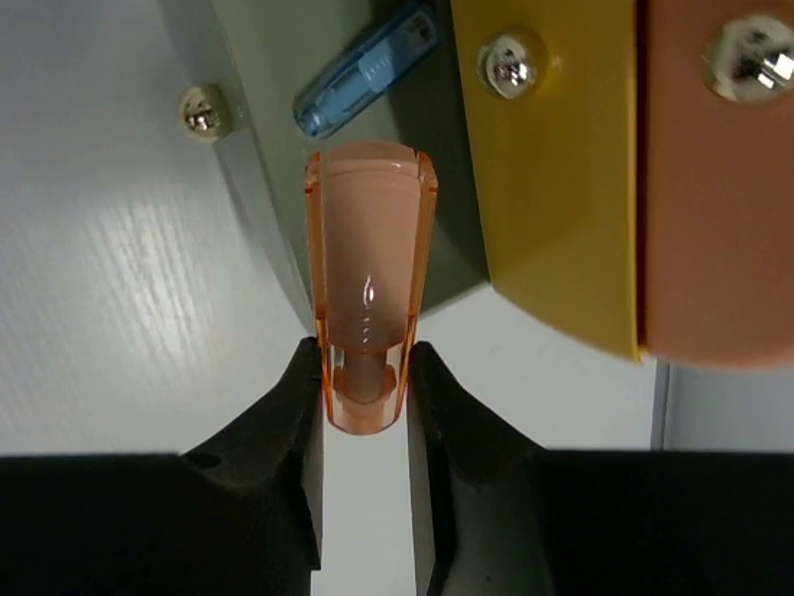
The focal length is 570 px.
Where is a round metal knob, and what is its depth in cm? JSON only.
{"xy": [755, 60], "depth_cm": 12.4}
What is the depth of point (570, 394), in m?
0.483
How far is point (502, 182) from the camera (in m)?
0.225
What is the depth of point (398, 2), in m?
0.278
